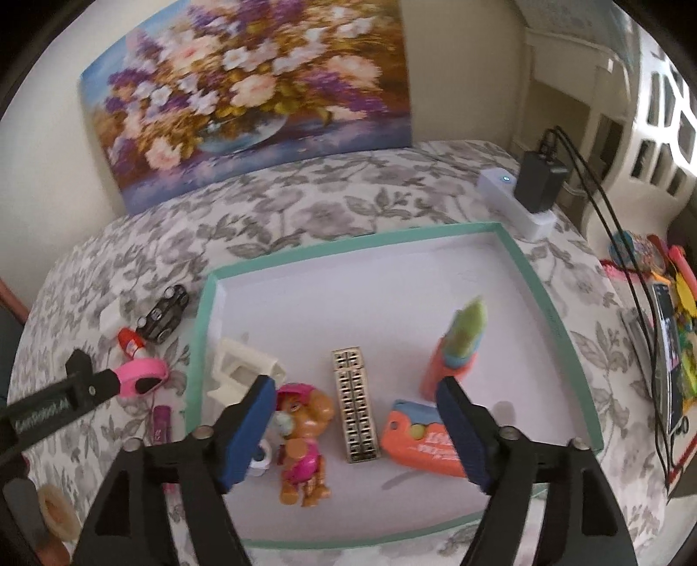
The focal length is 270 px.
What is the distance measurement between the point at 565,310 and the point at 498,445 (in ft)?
0.738

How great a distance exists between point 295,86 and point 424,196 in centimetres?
26.9

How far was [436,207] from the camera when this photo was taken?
0.970ft

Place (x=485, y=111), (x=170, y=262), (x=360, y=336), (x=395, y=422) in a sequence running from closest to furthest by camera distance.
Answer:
(x=395, y=422) → (x=360, y=336) → (x=170, y=262) → (x=485, y=111)

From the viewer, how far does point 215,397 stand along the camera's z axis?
16.2 centimetres

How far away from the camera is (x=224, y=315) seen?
0.239m

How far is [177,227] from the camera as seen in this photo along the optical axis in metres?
0.343

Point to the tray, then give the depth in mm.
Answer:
(562, 330), 167 mm

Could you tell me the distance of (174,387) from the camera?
20.3 centimetres

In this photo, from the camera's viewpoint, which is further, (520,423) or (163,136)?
(163,136)

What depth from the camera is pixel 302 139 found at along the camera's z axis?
0.372m

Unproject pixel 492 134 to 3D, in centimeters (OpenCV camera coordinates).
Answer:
(30.0, -37.1, 43.1)

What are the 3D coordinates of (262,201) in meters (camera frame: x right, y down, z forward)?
(-0.128, -0.148, 0.341)

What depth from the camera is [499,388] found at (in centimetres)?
17.5

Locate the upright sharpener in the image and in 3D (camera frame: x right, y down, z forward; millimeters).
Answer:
(458, 348), at (48, 19, 116)

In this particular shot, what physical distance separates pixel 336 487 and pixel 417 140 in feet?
1.684

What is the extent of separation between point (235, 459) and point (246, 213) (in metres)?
0.332

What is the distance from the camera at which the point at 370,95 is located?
0.322 m

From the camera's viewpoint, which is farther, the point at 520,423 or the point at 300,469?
the point at 520,423
